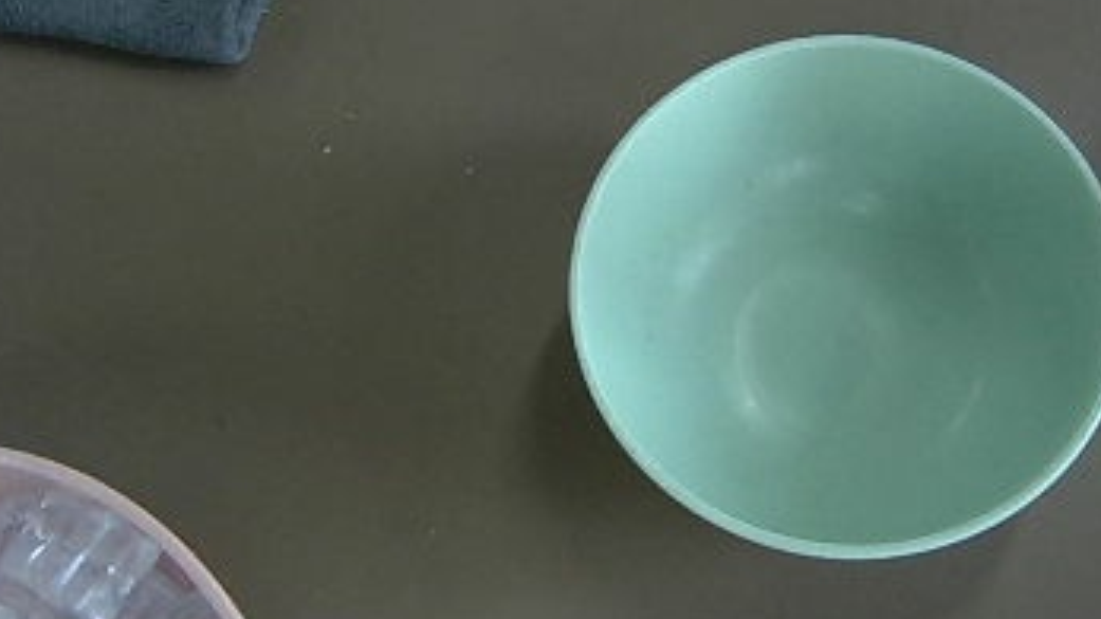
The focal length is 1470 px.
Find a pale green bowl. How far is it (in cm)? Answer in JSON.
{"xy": [855, 306], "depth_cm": 40.4}
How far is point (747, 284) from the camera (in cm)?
40.7
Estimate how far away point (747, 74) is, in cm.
38.5
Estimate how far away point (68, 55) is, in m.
0.482
